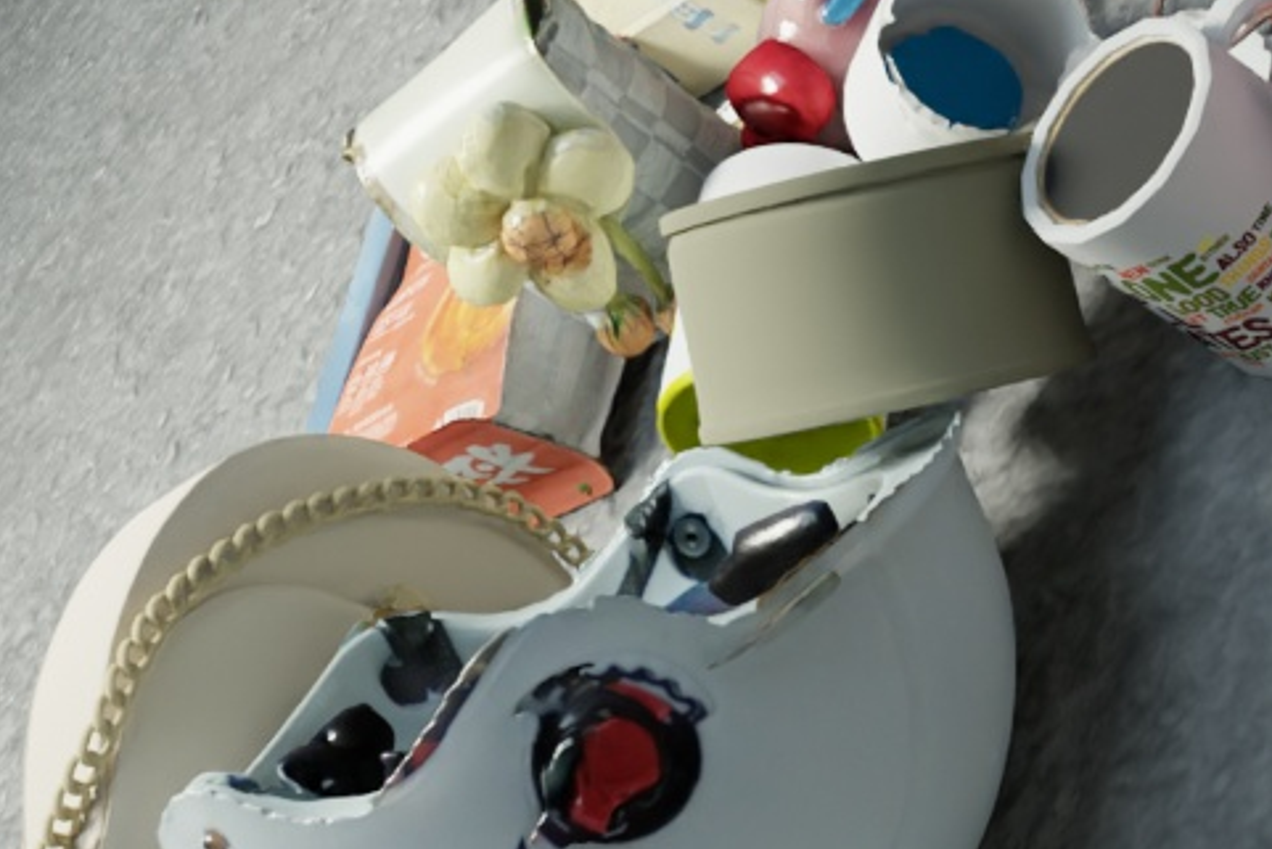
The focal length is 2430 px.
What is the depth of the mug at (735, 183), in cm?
89.8
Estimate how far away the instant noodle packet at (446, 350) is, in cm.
111.4
